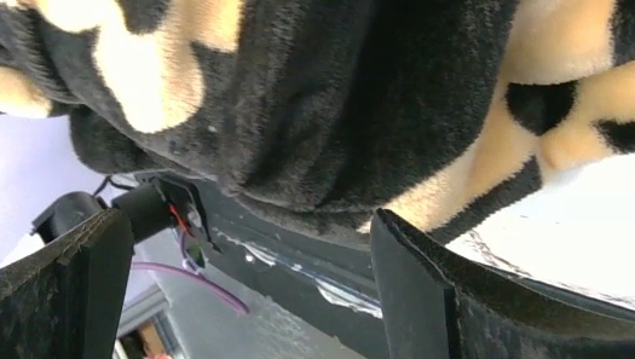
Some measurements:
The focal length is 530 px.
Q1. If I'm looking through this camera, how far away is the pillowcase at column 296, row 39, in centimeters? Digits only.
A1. 13.3

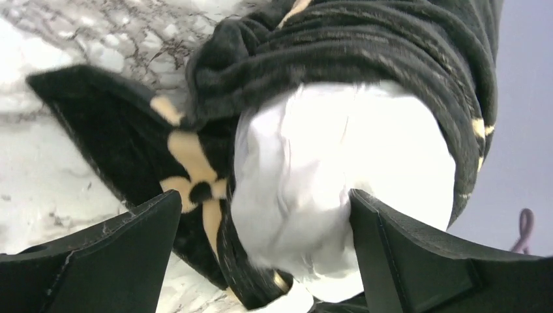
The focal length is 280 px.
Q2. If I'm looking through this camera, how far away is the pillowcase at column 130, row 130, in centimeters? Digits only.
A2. 25.7

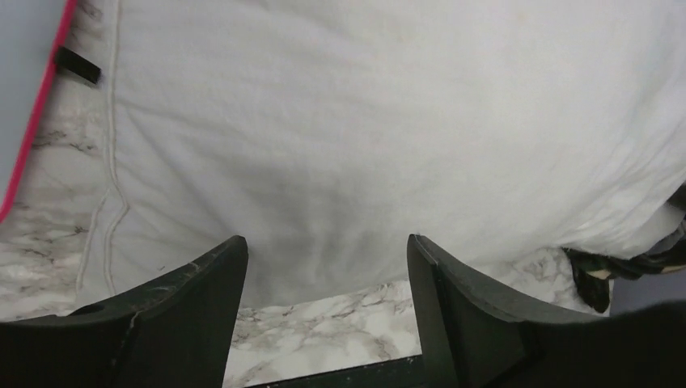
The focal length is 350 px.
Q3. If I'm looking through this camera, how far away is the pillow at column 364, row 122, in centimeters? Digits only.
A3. 15.3

